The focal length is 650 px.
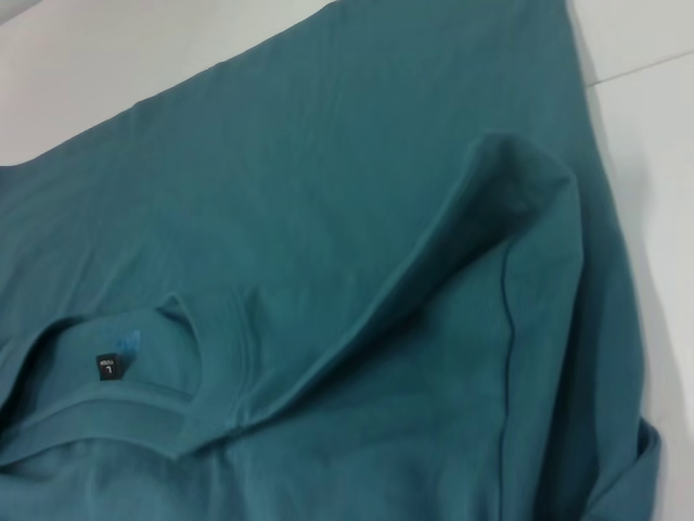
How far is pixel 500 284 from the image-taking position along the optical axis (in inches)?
10.80

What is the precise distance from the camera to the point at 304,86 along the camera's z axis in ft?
1.51

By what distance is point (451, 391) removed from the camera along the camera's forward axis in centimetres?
25.5

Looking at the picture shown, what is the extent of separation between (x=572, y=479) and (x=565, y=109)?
184mm

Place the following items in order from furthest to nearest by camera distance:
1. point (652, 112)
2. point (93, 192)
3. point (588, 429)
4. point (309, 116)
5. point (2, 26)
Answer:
point (2, 26)
point (93, 192)
point (309, 116)
point (652, 112)
point (588, 429)

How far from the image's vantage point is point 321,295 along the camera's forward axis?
1.065 feet

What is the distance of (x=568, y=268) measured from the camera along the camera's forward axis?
0.26m

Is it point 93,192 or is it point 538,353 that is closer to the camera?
point 538,353

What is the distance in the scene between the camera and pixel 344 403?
27.5 centimetres

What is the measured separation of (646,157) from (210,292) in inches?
9.07

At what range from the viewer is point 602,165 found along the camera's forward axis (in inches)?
11.39

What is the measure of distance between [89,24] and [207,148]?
1.428 ft

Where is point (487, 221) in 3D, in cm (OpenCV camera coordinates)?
(5.9, -1.8, 29.0)

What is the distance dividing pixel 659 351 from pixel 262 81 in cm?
35.8

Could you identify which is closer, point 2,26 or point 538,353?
point 538,353

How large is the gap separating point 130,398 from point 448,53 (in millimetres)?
269

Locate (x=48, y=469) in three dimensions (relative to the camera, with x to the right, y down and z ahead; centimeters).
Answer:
(-16.0, 10.8, 34.8)

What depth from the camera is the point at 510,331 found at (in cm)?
25.8

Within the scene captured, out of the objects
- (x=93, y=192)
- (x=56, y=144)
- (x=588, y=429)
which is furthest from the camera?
(x=56, y=144)

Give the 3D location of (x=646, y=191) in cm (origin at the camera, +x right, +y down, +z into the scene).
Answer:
(12.1, -3.0, 27.3)

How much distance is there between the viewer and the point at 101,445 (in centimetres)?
33.9

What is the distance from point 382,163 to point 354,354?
126mm

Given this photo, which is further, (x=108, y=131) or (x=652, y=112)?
(x=108, y=131)
